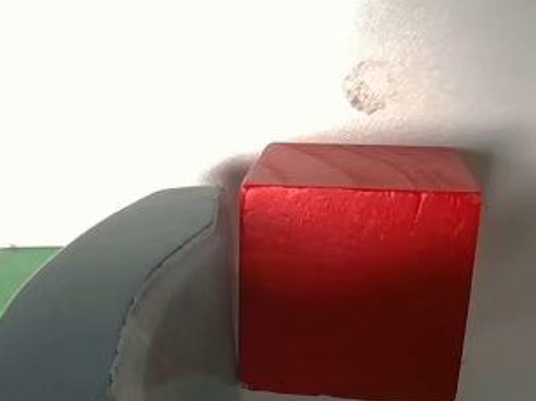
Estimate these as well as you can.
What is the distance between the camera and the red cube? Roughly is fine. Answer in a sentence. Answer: The z-distance from the camera to the red cube is 12 cm.
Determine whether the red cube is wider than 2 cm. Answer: yes
